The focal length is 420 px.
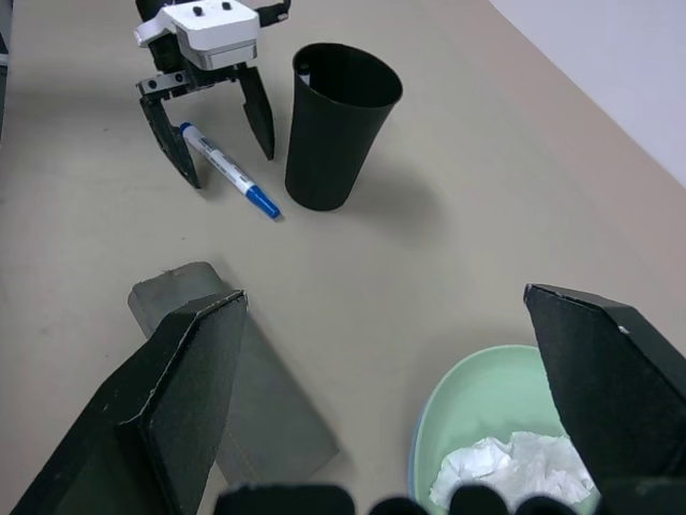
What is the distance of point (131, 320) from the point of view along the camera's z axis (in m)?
0.268

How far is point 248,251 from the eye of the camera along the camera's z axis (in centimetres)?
31.8

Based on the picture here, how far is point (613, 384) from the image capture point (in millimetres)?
72

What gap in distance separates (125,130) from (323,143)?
7.02 inches

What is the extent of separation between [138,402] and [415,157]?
0.418m

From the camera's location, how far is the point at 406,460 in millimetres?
260

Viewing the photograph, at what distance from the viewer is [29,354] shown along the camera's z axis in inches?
9.56

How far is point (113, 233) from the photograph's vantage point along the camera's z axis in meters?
0.300

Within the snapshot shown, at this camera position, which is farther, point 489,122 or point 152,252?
point 489,122

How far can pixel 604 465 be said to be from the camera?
75mm

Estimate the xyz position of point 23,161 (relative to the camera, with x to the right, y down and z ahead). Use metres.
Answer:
(-0.238, -0.074, 0.316)

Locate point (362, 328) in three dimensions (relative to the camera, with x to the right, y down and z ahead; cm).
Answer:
(1.9, 5.1, 30.7)

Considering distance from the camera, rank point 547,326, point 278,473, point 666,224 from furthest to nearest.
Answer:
1. point 666,224
2. point 278,473
3. point 547,326

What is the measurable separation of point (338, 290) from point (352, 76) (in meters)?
0.168

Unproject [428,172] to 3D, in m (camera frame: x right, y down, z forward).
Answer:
(0.094, -0.089, 0.434)

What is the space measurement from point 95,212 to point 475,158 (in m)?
0.380

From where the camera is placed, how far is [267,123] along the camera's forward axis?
35.9 cm

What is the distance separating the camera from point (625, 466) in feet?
0.229

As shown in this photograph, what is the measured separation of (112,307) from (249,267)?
9.3cm

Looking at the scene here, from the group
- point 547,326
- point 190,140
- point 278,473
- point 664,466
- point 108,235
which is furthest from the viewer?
point 190,140

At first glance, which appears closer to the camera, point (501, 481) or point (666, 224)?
point (501, 481)

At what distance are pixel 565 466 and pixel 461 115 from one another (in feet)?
1.317
